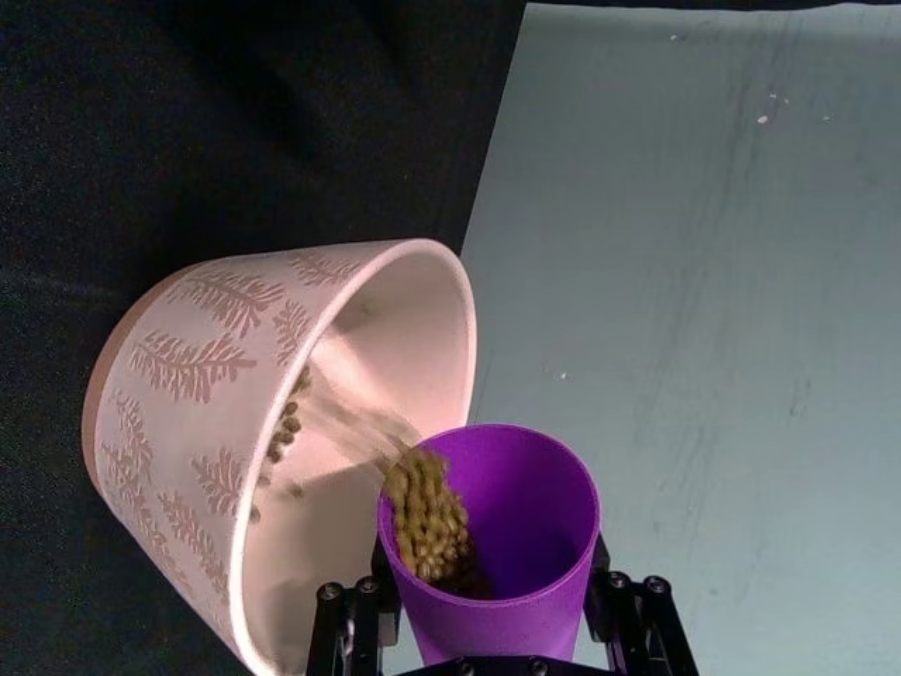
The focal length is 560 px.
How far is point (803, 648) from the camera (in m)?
0.54
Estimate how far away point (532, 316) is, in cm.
66.3
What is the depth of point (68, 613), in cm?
16.8
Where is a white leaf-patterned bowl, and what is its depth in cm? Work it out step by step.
Position in the image: (245, 316)
Endpoints: (162, 572), (375, 242)
Size in pixels = sqrt((375 - 162)**2 + (572 - 242)**2) = 393 px
Actual size ~ 9.9 cm
Depth = focal length * actual size / size in pixels = 560 * 9.9 / 393 = 14.1 cm
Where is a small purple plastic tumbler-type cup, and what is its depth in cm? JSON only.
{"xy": [527, 489], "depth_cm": 15.6}
